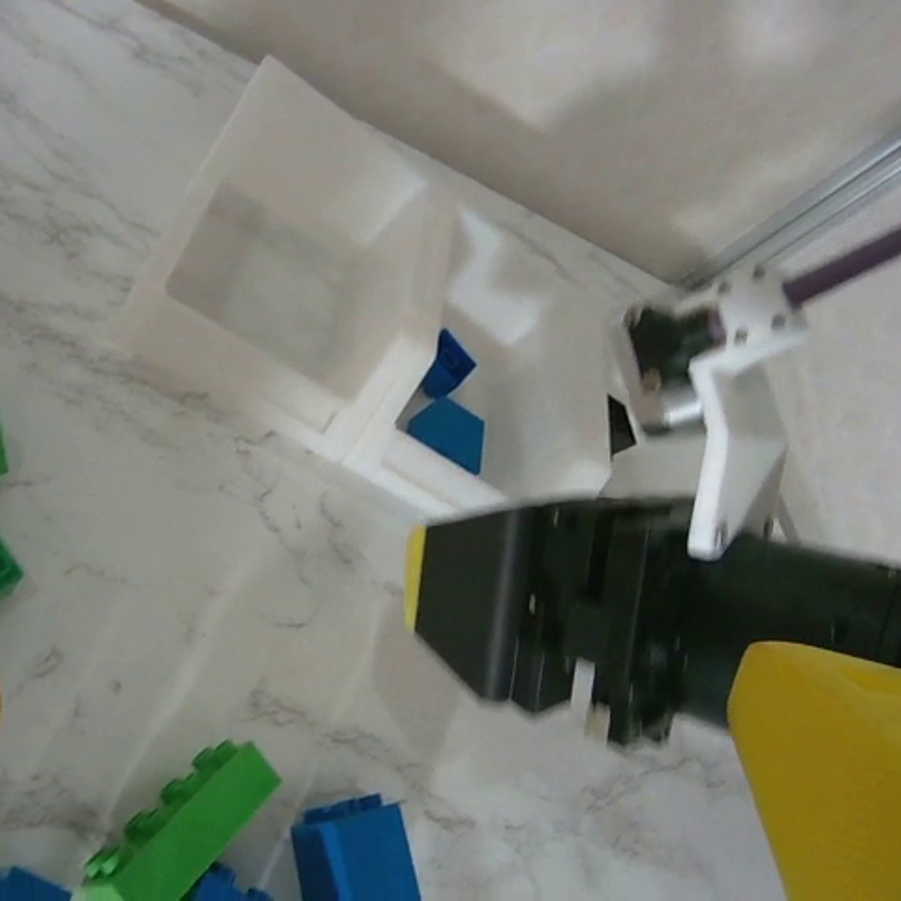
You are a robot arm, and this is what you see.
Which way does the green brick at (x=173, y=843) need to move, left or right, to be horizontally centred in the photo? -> right
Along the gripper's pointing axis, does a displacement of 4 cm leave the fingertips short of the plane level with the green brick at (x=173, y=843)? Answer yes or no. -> Yes.
